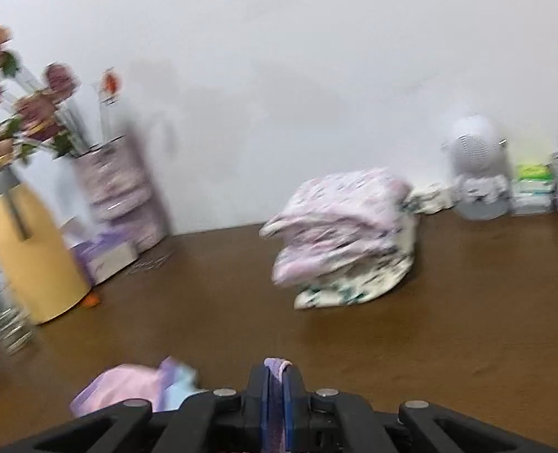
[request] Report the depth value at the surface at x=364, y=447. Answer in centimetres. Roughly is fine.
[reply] 7 cm
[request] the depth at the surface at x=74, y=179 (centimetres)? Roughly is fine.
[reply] 99 cm
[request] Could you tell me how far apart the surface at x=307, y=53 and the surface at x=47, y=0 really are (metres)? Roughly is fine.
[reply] 0.65 m
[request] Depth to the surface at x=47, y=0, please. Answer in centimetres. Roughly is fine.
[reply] 74 cm
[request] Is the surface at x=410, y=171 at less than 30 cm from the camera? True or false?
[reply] false
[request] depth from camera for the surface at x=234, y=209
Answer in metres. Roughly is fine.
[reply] 0.80 m
